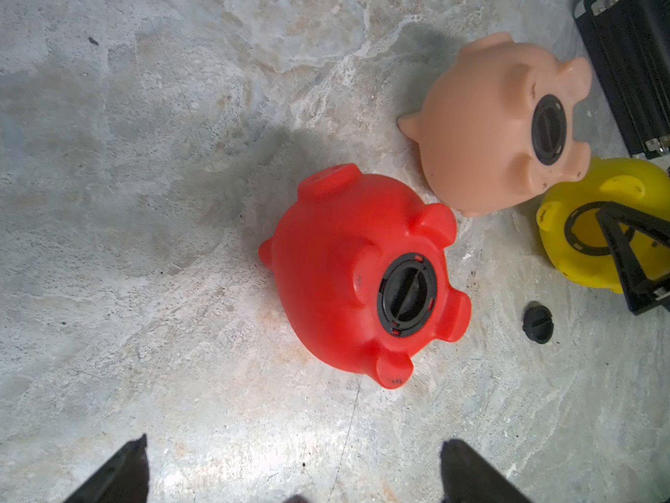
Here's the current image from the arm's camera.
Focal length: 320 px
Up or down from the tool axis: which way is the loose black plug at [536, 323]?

For pointing at the loose black plug at [536, 323], the required vertical shift in the end effector's frame is down.

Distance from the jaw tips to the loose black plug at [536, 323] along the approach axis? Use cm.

To be level with the loose black plug at [536, 323], the gripper must still advance 21.2 cm.

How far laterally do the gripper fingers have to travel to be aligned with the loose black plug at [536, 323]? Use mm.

I need to move sideways to line up with the loose black plug at [536, 323], and the move is 254 mm to the right.

